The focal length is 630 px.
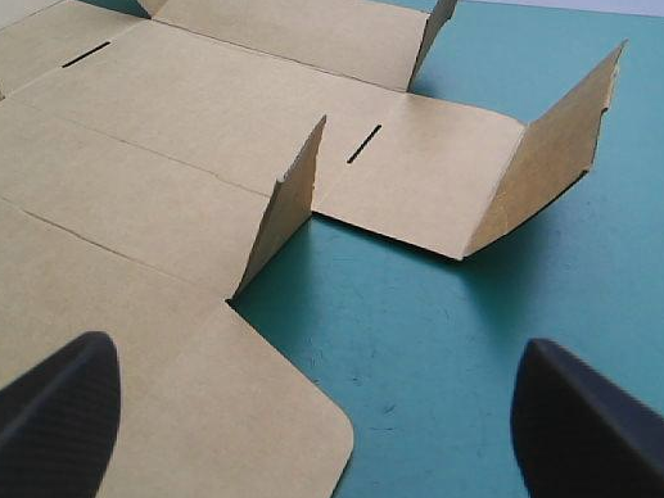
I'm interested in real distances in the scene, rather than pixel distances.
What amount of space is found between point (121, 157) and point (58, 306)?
0.140m

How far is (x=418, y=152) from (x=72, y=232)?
24.9cm

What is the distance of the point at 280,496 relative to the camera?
28.3cm

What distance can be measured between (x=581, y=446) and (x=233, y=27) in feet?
1.894

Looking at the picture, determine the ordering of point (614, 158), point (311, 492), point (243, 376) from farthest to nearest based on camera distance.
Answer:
point (614, 158), point (243, 376), point (311, 492)

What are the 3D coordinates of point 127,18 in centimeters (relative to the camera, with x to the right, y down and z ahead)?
(-20.0, -22.6, 60.8)

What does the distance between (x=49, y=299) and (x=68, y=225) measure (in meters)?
0.062

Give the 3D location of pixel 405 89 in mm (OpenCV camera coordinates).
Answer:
(63, -138, 544)

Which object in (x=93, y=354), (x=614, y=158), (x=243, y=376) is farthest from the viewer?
(x=614, y=158)

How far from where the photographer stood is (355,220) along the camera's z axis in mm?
416

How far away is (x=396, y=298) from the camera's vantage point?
370mm

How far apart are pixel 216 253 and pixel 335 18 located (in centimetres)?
32.0

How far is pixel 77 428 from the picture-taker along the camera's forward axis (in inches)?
4.05

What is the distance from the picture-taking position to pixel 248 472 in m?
0.289

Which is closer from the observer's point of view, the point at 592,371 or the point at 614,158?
the point at 592,371

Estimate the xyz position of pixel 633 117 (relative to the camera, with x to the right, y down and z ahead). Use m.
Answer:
(0.250, -0.110, 0.535)

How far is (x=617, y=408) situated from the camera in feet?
0.314

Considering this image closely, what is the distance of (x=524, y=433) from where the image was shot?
119 mm

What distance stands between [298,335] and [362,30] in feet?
1.176

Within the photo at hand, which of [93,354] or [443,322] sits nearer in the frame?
[93,354]

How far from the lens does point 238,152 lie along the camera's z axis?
46.2 cm

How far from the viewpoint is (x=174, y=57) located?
559mm

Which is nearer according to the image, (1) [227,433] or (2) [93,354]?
(2) [93,354]
